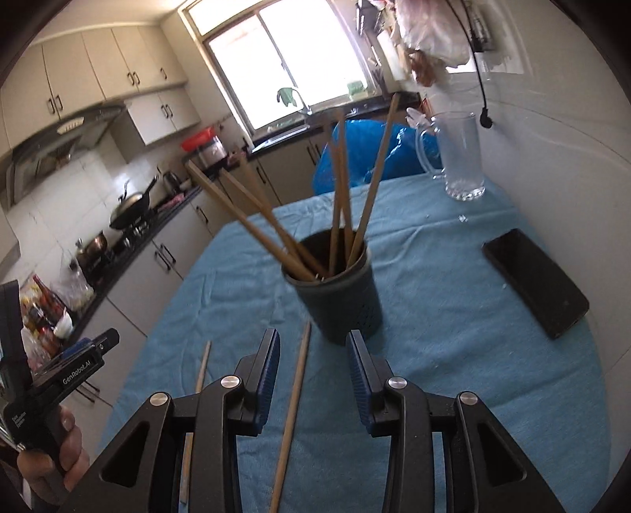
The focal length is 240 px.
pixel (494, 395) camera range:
5.7 in.
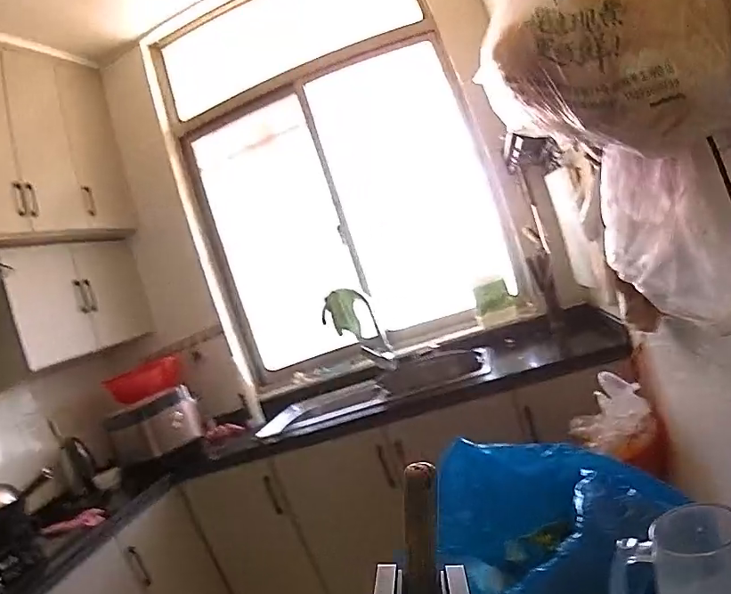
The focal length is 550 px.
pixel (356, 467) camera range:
58.9 in.
